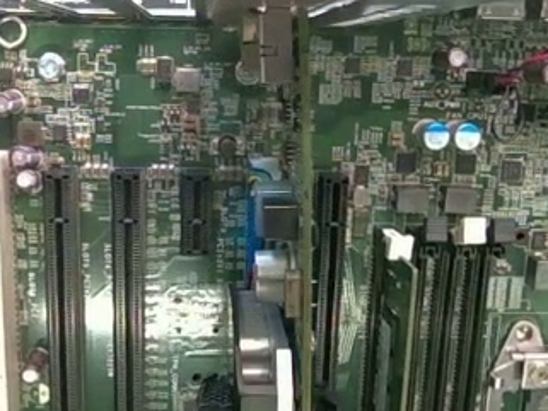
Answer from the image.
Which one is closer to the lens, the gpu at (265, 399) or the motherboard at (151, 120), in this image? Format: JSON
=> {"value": "gpu"}
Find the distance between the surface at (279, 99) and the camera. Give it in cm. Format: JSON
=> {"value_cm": 20.2}
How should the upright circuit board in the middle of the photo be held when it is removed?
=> By its edges, avoiding the components
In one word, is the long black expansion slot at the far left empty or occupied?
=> Empty
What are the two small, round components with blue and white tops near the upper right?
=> Capacitors
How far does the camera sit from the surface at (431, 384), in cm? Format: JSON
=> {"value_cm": 22.5}
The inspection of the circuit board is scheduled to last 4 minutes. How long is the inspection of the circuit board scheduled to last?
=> The inspection is scheduled to last 4 minutes.
